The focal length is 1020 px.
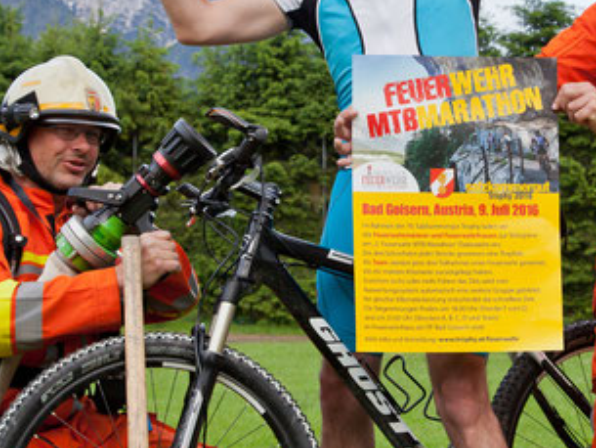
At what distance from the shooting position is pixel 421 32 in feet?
11.5

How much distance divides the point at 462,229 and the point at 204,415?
97 centimetres

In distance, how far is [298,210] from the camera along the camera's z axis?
23.3 metres

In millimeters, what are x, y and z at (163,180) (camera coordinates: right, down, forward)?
(-428, -140, 3330)

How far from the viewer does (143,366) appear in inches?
120

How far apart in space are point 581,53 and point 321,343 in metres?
1.37

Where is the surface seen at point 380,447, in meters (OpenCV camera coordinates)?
(0.69, 1.84, 8.59)

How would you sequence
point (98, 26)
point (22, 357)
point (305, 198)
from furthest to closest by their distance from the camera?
point (98, 26) → point (305, 198) → point (22, 357)

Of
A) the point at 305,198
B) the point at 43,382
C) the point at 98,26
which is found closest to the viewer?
the point at 43,382

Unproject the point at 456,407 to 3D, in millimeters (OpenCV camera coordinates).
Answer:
(546, 632, 3529)

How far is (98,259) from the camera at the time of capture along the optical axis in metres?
3.44

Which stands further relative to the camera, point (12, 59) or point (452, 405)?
point (12, 59)

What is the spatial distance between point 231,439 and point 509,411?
1.10 m

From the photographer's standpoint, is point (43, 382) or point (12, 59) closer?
point (43, 382)

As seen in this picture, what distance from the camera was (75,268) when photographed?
3466 millimetres

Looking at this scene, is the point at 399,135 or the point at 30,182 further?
the point at 30,182

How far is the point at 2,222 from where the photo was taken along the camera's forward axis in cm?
375

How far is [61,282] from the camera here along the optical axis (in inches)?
132

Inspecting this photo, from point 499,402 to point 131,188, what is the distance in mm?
1685

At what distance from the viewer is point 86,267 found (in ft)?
11.4

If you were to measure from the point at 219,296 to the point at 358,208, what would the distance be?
1.73 ft

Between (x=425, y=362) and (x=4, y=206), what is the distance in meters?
1.62

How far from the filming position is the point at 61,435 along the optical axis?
359 centimetres
